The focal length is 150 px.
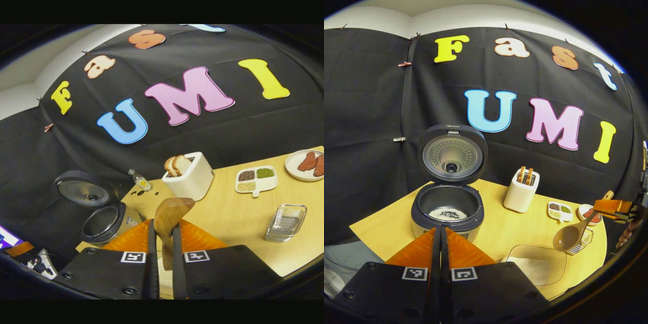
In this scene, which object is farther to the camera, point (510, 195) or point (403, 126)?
point (403, 126)

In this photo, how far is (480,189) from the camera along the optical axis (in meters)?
0.822

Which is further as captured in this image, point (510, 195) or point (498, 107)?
point (498, 107)

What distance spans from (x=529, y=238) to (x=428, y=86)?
3.896 ft

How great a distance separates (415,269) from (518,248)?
0.384 meters

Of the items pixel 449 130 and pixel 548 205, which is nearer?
pixel 449 130

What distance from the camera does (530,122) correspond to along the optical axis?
827 mm

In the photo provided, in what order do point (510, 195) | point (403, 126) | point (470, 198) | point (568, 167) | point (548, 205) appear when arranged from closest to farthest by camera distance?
1. point (470, 198)
2. point (510, 195)
3. point (548, 205)
4. point (568, 167)
5. point (403, 126)

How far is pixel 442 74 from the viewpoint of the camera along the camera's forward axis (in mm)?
840

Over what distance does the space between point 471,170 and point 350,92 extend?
0.883 m

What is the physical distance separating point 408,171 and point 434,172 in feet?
2.283

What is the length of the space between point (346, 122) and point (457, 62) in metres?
0.870

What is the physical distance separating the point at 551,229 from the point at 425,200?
56.1cm

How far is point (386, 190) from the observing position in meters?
0.874

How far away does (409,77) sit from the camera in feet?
2.792

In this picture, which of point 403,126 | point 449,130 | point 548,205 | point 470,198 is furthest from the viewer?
point 403,126

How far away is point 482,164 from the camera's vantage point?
0.484m

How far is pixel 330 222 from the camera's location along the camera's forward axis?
1.413 feet

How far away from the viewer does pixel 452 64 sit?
31.43 inches

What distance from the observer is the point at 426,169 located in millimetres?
471

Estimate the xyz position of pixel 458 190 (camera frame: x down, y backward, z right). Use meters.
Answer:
(0.119, -0.510, -0.099)

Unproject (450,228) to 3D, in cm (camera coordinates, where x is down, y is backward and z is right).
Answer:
(19.5, -33.2, -8.1)

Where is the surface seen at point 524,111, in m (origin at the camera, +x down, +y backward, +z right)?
(-0.337, -0.812, 0.250)
